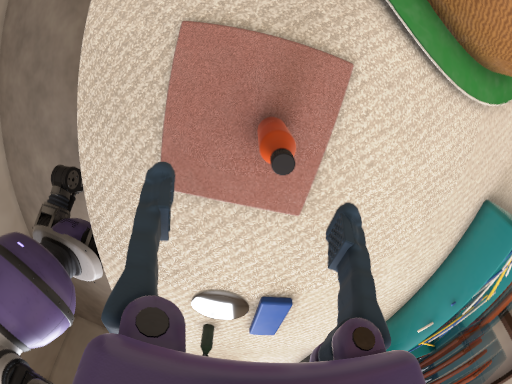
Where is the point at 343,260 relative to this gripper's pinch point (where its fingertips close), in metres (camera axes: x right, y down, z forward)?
(0.045, 0.030, -0.030)

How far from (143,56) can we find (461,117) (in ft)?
2.057

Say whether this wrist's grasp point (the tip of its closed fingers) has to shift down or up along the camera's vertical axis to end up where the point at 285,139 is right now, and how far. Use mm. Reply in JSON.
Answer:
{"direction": "up", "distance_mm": 63}

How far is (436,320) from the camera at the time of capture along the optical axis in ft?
1.577

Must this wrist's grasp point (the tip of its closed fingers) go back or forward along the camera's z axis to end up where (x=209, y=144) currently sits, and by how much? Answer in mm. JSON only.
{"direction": "forward", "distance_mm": 206}

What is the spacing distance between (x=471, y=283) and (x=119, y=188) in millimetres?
971

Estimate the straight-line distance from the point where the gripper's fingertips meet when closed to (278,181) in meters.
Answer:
0.245

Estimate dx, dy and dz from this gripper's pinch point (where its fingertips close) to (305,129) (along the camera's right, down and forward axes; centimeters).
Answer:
(7.7, -10.4, 19.6)

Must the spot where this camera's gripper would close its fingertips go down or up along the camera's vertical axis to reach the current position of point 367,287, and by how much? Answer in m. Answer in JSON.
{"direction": "down", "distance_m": 0.034}

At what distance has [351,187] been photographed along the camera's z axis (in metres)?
0.396

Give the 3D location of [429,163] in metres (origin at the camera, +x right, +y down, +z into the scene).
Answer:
(0.371, -0.061, 0.370)

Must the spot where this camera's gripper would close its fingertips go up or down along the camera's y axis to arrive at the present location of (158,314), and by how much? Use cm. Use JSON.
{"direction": "down", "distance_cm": 2.7}

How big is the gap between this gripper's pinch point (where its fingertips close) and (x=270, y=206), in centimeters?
26.8

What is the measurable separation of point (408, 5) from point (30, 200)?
8.198ft

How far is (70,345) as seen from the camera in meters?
1.829

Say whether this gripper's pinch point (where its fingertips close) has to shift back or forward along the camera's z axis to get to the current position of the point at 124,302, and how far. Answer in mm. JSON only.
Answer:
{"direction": "back", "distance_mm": 85}

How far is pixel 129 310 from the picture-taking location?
47mm

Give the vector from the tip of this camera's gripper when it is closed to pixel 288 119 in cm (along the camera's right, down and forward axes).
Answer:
(4.9, -11.7, 18.8)

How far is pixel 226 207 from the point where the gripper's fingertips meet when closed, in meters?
0.284

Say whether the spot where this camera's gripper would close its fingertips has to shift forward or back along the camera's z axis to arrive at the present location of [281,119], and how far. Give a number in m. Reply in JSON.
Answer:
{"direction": "forward", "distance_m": 0.188}
